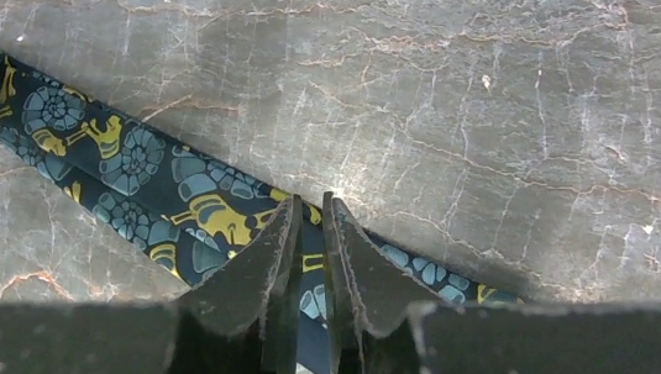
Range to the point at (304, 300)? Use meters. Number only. 0.225
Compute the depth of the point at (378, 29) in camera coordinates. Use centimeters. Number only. 23.3
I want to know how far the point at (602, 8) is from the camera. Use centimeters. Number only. 20.3
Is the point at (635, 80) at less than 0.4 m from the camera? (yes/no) yes
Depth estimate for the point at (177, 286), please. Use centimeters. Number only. 25.9
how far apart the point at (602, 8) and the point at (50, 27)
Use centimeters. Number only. 28.6
